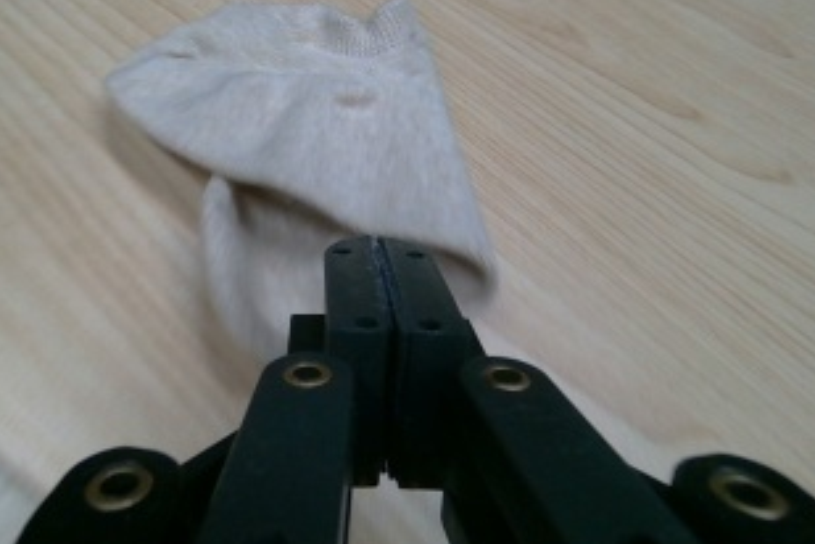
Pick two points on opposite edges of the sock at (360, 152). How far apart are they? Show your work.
True size: about 6.6 cm
Opposite edges: (204, 202), (448, 125)
Apparent size = sqrt((448 - 204)^2 + (202 - 125)^2) = 256 px
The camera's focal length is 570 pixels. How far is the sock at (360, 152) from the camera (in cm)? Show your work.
Distance from the camera = focal length * true size / apparent size = 570 * 6.6 / 256 = 14.7 cm
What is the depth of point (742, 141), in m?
0.185
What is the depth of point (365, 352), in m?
0.076
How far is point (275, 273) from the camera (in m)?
0.134
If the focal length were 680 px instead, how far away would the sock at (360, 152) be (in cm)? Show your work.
Distance from the camera = focal length * true size / apparent size = 680 * 6.6 / 256 = 17.5 cm
